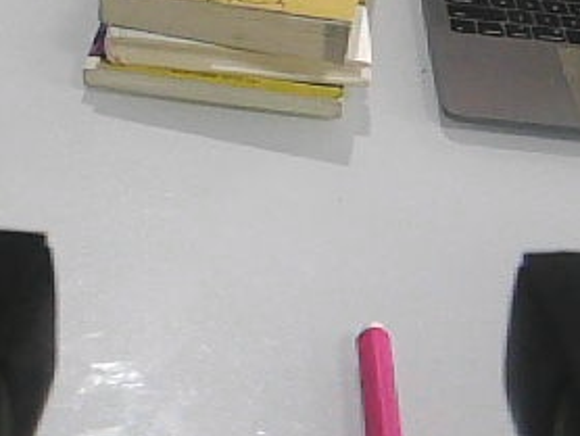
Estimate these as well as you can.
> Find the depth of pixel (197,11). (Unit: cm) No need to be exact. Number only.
57
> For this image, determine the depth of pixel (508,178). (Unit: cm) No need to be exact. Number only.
59
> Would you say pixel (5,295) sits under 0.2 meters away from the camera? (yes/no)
yes
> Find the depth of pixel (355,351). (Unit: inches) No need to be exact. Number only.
19
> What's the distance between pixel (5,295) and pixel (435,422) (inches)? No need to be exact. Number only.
15
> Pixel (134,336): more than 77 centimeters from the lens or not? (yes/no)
no
